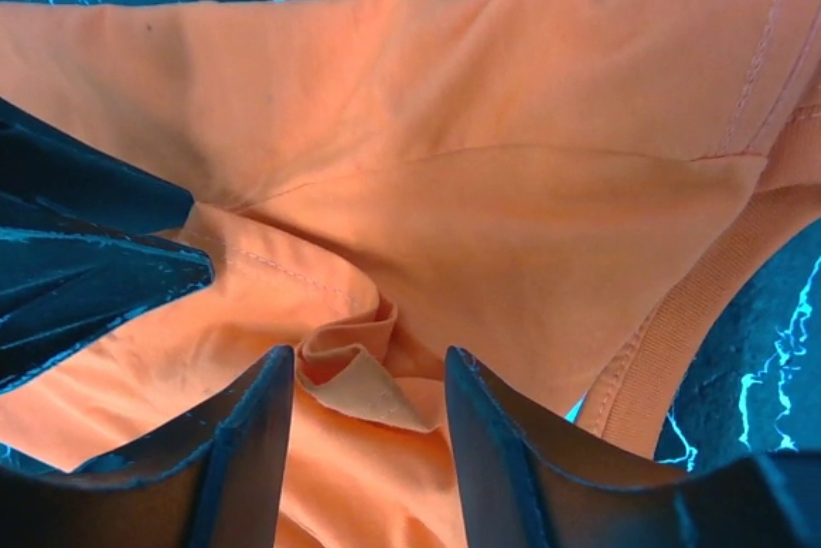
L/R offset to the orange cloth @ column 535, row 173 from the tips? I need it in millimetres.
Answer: Looks like 49mm to the right.
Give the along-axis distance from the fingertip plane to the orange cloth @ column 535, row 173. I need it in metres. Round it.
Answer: I'd say 0.05m.
